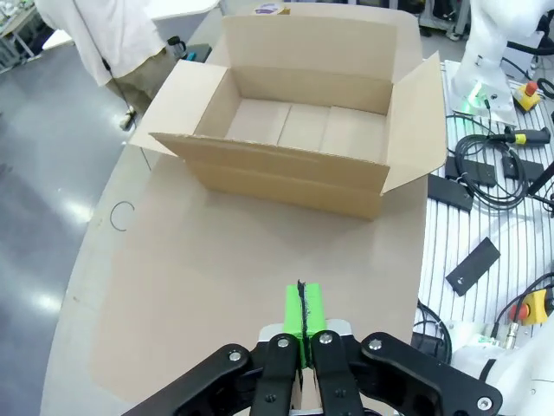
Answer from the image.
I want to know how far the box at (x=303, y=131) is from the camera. about 66.2 cm
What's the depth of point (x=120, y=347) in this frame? about 53.5 cm
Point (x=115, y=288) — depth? about 58.9 cm
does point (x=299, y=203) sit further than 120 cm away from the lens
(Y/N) N
